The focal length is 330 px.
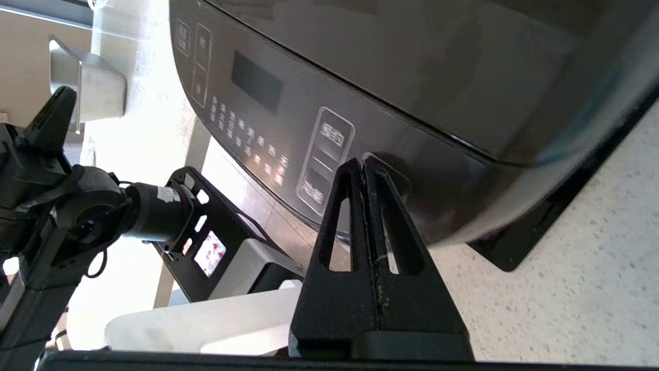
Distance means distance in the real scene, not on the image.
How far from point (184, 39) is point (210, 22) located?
0.113 feet

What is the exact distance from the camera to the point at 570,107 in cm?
8.6

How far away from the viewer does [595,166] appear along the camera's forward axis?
0.24 metres

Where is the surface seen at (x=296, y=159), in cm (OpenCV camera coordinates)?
(-1.6, -1.2, 15.1)

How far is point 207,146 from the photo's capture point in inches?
22.85

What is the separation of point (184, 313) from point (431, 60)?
0.799 ft

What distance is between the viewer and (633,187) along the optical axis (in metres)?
0.23

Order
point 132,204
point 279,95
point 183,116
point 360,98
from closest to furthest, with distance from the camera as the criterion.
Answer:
point 360,98
point 279,95
point 132,204
point 183,116

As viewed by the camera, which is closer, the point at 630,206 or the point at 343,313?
the point at 343,313

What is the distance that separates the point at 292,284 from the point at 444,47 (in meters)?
0.34

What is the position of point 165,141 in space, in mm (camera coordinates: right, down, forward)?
(-333, -88, 664)

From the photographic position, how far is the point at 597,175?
9.32 inches

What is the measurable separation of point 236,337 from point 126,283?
656 millimetres

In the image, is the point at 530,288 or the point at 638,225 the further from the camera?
the point at 530,288

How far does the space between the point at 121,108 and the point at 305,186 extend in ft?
2.68

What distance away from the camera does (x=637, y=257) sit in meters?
0.23

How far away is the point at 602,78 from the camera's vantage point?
3.24 inches

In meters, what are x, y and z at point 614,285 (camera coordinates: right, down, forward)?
(0.202, 0.071, 0.236)

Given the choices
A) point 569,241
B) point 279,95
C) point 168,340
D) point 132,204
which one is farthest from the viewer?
point 132,204

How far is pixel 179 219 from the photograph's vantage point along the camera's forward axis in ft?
1.66

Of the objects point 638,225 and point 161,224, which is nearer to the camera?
point 638,225

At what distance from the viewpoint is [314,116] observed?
13.9 centimetres

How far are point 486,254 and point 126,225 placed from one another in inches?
17.59
